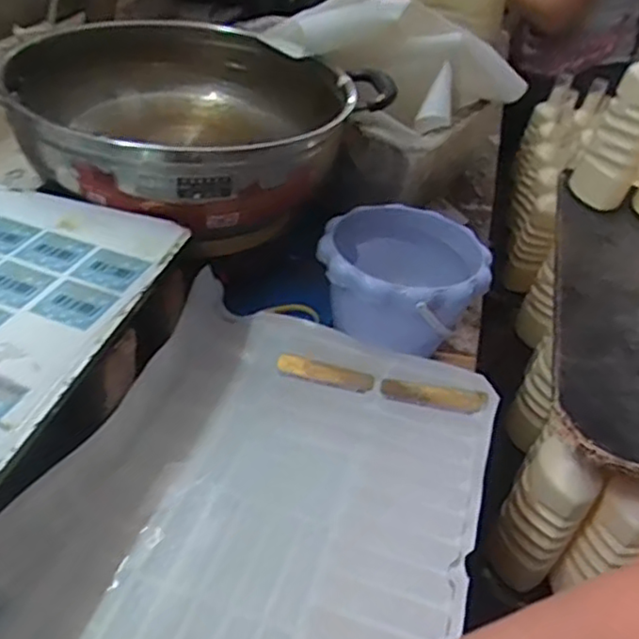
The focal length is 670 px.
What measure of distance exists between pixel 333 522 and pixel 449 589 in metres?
0.10

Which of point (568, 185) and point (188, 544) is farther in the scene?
point (568, 185)

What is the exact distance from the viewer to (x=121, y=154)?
0.55 metres

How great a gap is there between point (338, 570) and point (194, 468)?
144mm

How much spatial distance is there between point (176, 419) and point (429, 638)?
26.8 centimetres

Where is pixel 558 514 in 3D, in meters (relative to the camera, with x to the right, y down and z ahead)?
(0.245, 0.200, 0.681)

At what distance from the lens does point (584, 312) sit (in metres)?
0.73

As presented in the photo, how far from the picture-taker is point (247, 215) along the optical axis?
61.3cm

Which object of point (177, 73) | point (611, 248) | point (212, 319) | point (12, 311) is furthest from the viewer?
point (611, 248)

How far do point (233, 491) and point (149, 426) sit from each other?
0.09 m

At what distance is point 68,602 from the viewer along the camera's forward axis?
0.43 metres

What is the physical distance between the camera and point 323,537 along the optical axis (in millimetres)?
499

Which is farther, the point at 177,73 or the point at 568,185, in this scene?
the point at 568,185

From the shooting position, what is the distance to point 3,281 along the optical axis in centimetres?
49.3

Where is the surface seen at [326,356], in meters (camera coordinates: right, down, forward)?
(0.006, 0.036, 0.650)

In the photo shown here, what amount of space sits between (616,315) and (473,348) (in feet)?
0.58

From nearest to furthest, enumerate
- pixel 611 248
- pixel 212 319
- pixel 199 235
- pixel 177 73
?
pixel 199 235
pixel 212 319
pixel 177 73
pixel 611 248

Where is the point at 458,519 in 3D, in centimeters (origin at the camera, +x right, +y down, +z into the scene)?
(11.2, 16.1, 53.2)

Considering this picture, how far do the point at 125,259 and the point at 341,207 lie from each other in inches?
14.77

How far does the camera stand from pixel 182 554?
471 millimetres

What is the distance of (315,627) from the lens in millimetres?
442

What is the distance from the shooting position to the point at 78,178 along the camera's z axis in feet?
1.87

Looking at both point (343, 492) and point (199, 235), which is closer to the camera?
point (343, 492)
